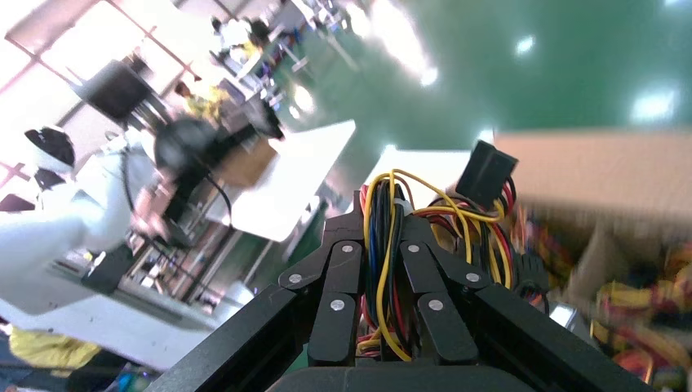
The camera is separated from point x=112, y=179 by 74.9 centimetres.
